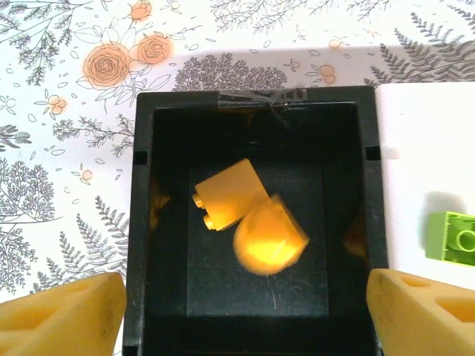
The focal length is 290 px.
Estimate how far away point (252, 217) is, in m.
0.167
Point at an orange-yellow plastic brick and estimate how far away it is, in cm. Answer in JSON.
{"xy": [226, 194], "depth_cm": 18.1}
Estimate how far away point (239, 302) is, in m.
0.200
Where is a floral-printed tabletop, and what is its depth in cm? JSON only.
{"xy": [67, 148], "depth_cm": 22.9}
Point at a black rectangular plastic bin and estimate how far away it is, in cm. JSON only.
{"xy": [145, 222], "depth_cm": 13.7}
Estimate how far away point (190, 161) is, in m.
0.209
